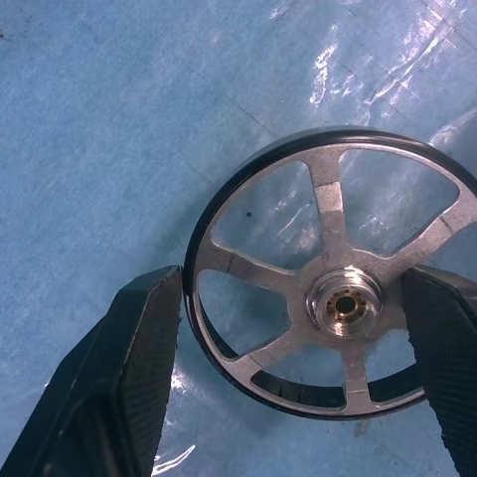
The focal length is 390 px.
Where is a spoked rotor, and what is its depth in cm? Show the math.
Location: (343, 284)
Opposite edges: (240, 389), (441, 153)
Span in the image = sqrt((441 - 240)**2 + (389 - 153)**2) = 310 px
Real span ~ 8.0 cm
Depth = focal length * real span / span in the image = 390 * 8.0 / 310 = 10.1 cm
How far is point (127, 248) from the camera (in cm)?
12.9
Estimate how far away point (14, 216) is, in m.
0.128
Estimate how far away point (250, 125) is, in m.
0.124
